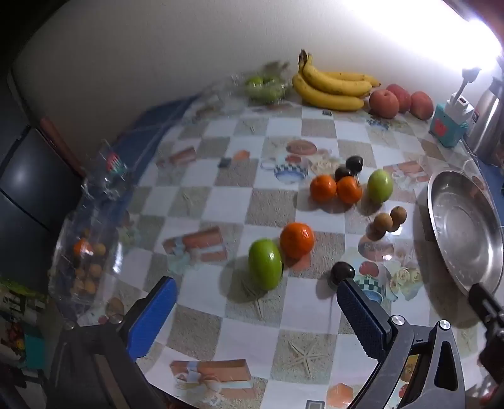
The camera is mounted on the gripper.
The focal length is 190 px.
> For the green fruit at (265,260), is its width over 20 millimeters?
yes
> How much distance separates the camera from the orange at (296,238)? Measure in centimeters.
20.5 centimeters
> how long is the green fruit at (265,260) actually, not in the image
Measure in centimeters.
5.7 centimeters
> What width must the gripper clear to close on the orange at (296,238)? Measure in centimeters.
3.9 centimeters
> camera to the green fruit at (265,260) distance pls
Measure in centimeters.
19.8 centimeters
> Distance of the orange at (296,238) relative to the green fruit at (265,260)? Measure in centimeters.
4.2 centimeters
